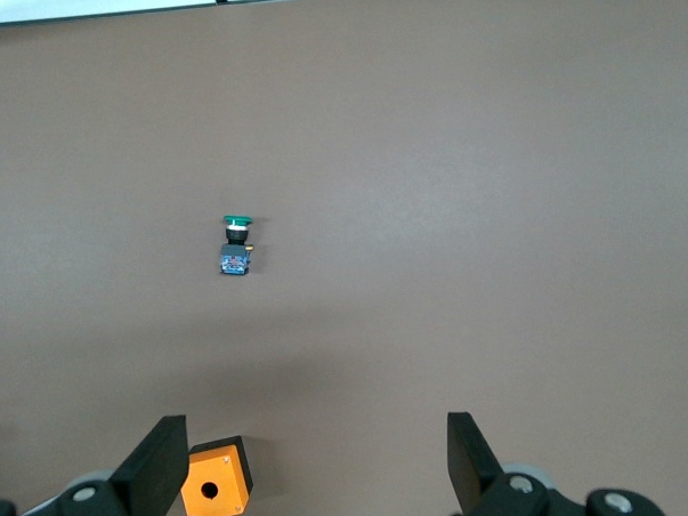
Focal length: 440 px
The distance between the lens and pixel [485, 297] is 24.2 inches.
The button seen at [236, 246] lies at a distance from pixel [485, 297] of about 13.7 inches.
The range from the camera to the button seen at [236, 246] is 23.1 inches.
